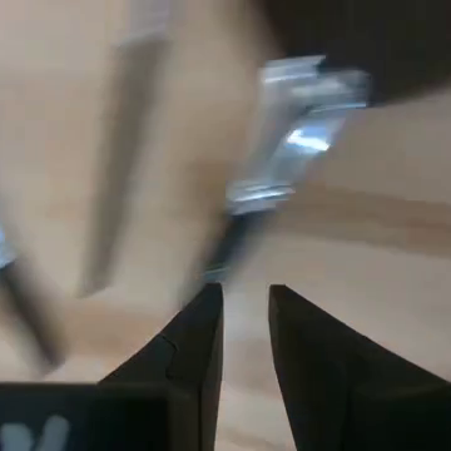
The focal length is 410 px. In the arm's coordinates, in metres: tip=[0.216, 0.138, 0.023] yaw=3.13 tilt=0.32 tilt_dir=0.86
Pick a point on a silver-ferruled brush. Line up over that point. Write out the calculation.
Silver-ferruled brush: pixel (287, 138)
Going straight down, the gripper lands at: (261, 216)
Gap right in the picture ≈ 0.006 m
Gap up in the picture ≈ 0.029 m
Picture right, in the arm's axes = (cos(yaw), sin(yaw)) = (cos(3.13), sin(3.13)) = (-1.000, 0.012)
Picture up, in the arm's axes = (-sin(yaw), cos(yaw)) = (-0.012, -1.000)
Move = gap right · picture right + gap up · picture up = 0.006 · (-1.000, 0.012) + 0.029 · (-0.012, -1.000) = (-0.006, -0.029) m
New position = tip + move = (0.216, 0.138) + (-0.006, -0.029) = (0.210, 0.109) m
Distance to move = √((-0.006)² + (-0.029)²) = 0.030 m
Lined up before moving (within 0.02 m)? 0.030 ≥ 0.02, so no
